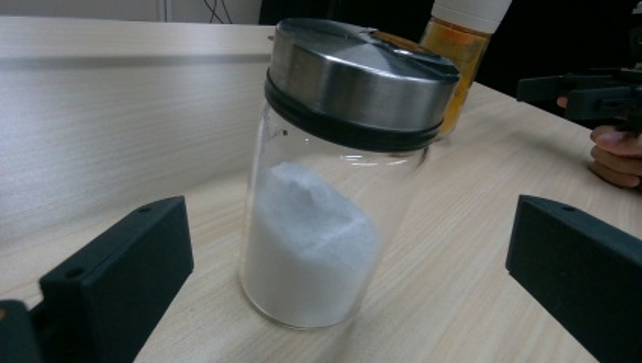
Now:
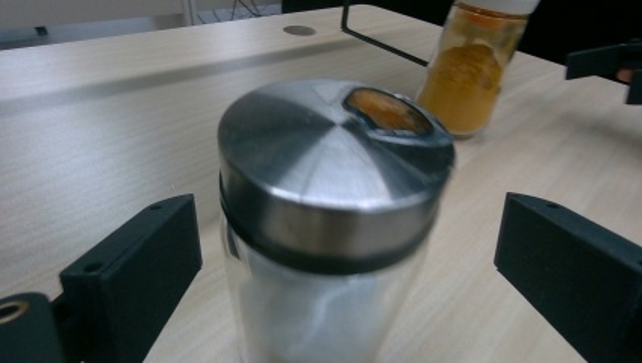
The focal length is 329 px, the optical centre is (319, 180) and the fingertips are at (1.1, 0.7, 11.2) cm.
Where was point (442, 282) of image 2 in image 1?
[420, 245]
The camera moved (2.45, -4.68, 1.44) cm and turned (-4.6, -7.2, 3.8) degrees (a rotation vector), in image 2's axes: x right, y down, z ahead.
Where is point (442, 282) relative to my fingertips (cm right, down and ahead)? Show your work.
Same point in image 1: (420, 245)
Lens distortion: small
Corrected for the turn = (420, 245) rotated by (4.6, 7.2, -3.8) degrees = (469, 212)
Shift in y = 212 - 282 = -70 px
Pixels from centre = 212 - 180 = 32 px
Depth = (focal length * move down - pixels from centre * move ahead) / shift = (329 * (-4.68) - 32 * 1.44) / (-70) = (-1539.72 - 46.08) / (-70) = -1585.8 / (-70) = 22.7 cm
Right of the camera = (x - centre x) * depth / focal length = (442 - 319) * 22.7 / 329 = 8.5 cm
Down from the camera = (y - centre y) * depth / focal length = (282 - 180) * 22.7 / 329 = 7.0 cm
From the fingertips = (right, down, depth) - fingertips = (8.5, 7.0, 22.7) - (1.1, 0.7, 11.2) = (7.4, 6.3, 11.5) cm
Is that point where the fingertips would close? no
